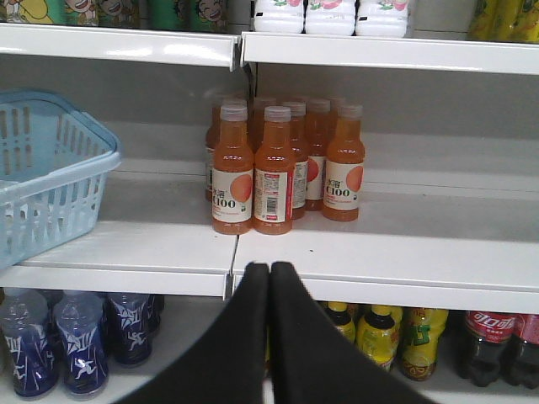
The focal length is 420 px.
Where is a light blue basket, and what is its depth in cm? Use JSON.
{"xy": [59, 155], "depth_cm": 68.2}
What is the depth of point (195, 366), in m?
0.068
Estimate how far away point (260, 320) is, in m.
0.086
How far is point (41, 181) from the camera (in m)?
0.513
